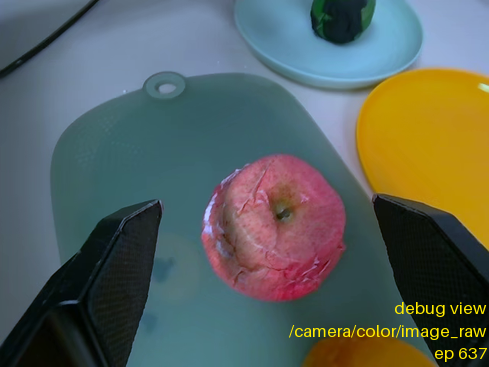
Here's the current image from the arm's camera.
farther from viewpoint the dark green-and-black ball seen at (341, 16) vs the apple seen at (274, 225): dark green-and-black ball
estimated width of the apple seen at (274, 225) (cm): 8
